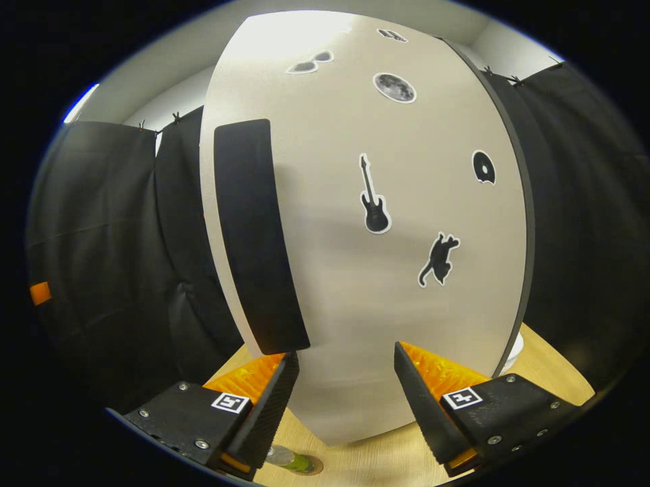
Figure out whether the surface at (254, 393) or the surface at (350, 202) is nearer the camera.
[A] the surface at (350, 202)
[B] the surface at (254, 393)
B

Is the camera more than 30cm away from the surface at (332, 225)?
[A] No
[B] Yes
A

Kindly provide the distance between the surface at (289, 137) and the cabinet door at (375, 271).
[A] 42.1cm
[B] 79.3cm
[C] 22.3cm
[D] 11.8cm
D

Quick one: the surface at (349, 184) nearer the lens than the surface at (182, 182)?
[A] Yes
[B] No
A

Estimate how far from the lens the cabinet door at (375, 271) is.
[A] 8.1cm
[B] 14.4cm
B

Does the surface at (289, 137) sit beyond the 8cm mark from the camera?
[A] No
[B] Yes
B

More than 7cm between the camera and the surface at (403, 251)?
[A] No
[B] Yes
B

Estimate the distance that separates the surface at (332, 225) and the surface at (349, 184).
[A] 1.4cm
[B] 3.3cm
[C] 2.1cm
B

